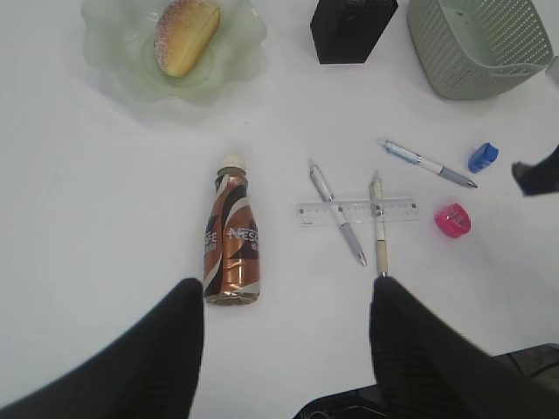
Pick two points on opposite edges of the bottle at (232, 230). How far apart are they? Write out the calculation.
Physical size ≈ 5.3 cm
Opposite edges: (206, 230), (257, 230)
Size in pixels = 257 - 206 = 51 px
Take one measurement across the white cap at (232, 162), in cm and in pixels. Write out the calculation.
Physical size ≈ 2.8 cm
Opposite edges: (220, 161), (245, 163)
Size in pixels = √((245 - 220)² + (163 - 161)²) = 25 px
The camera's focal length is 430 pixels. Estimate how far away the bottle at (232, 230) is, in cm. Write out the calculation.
Depth = focal length · physical size / size in pixels = 430 · 5.3 / 51 = 44.7 cm
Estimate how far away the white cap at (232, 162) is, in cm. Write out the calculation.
Depth = focal length · physical size / size in pixels = 430 · 2.8 / 25 = 48.2 cm
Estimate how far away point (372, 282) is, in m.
0.51
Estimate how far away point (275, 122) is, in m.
0.56
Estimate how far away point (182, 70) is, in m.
0.53
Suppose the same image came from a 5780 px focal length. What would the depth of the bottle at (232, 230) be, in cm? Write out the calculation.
Depth = focal length · physical size / size in pixels = 5780 · 5.3 / 51 = 600.7 cm
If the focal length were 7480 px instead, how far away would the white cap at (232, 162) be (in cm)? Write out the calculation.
Depth = focal length · physical size / size in pixels = 7480 · 2.8 / 25 = 837.8 cm
